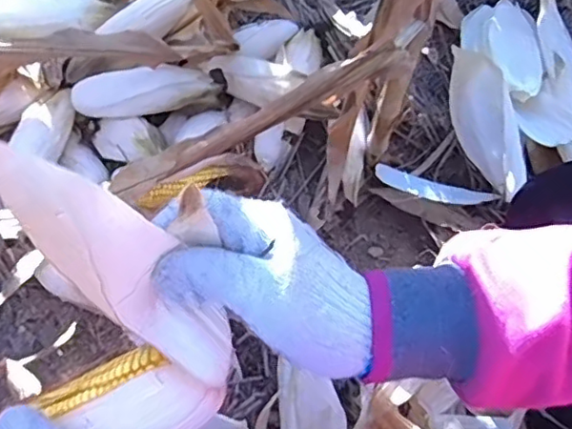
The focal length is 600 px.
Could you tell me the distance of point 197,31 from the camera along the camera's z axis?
30.96 inches

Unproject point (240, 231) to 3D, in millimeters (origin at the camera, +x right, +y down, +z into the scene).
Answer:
(-23, 8, 313)

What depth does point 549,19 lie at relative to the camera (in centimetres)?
81.8

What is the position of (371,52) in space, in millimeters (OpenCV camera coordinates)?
(74, -140, 498)

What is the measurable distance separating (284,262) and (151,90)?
54.1 cm

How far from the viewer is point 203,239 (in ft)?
1.049

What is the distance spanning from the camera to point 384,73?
0.523 metres

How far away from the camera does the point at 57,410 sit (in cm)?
35.2

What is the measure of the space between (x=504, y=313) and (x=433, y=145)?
57.9cm

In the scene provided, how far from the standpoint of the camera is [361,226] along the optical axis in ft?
2.756

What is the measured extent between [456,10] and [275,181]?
0.394 meters

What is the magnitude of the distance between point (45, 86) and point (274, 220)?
620mm

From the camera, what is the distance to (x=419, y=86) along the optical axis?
865 millimetres

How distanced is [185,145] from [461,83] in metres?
0.372

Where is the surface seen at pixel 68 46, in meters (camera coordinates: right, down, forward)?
(-0.275, -0.214, 0.738)

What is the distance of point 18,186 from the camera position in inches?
8.92

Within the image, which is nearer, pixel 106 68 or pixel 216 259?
pixel 216 259

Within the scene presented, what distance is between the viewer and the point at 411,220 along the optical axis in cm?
83.1

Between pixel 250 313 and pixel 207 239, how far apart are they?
45mm
